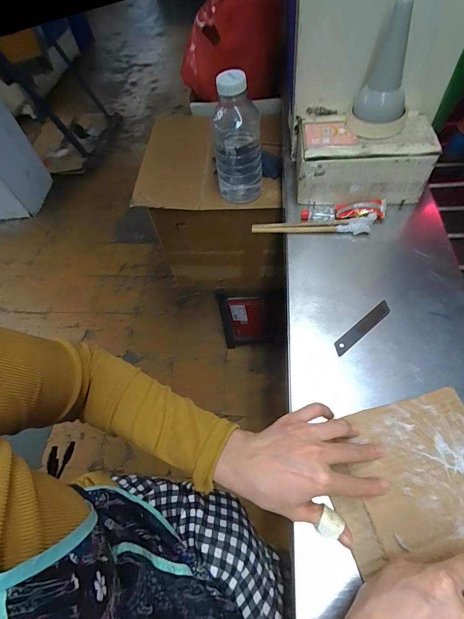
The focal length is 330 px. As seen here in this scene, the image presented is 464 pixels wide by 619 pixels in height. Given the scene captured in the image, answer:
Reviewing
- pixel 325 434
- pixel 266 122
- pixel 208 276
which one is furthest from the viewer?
pixel 208 276

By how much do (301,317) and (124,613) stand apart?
346 mm

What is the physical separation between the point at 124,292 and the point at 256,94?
1088 millimetres

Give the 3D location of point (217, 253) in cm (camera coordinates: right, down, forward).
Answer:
(-3.6, -13.9, 82.4)

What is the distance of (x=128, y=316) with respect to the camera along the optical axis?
144.8 cm

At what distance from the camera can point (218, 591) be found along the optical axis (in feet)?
1.042

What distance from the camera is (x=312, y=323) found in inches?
16.98

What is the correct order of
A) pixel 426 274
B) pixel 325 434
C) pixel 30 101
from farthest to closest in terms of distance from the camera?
pixel 30 101 → pixel 426 274 → pixel 325 434

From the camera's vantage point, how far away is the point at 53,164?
6.363 feet

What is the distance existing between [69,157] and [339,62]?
6.483 feet

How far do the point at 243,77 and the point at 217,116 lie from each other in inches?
2.82

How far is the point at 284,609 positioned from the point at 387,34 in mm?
697

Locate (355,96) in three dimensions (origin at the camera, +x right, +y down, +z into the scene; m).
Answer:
(0.193, -0.335, 0.516)

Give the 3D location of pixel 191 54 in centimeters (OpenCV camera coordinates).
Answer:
(-10.8, -67.2, 86.4)

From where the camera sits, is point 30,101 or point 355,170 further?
point 30,101

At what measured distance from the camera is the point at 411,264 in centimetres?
47.8

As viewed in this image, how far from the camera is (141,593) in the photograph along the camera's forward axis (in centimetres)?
28.2

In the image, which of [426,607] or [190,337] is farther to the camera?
[190,337]

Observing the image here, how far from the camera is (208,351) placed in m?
1.303

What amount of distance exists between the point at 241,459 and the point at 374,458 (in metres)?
0.142

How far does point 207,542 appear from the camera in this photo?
1.138 ft

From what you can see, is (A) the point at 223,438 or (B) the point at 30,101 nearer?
(A) the point at 223,438

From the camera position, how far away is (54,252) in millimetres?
1717
